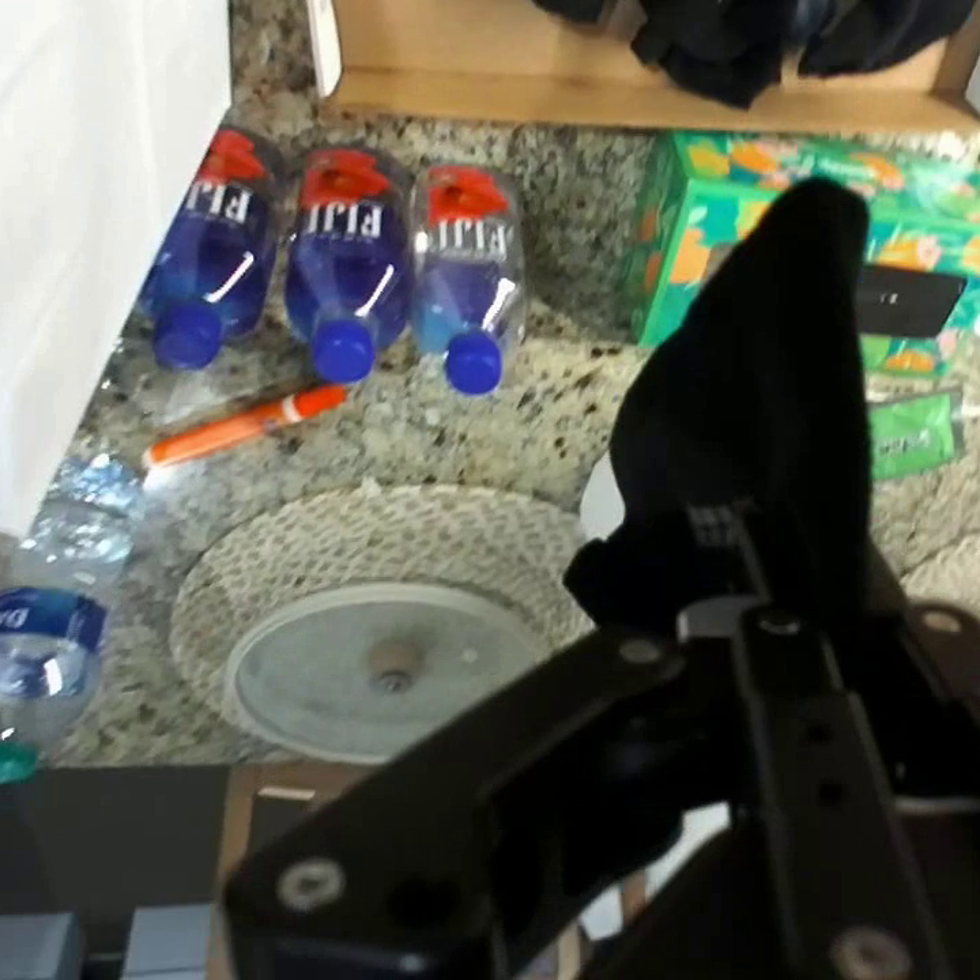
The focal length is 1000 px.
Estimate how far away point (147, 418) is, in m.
0.590
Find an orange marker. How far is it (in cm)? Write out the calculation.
Location: (244, 425)
Opposite edges: (143, 463), (347, 388)
Size in the image = sqrt((347 - 143)^2 + (463 - 388)^2) = 217 px
Physical size ≈ 13.0 cm
Distance = focal length * physical size / size in the image = 1000 * 13.0 / 217 = 59.9 cm
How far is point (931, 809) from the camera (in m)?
0.098
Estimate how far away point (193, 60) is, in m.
0.487
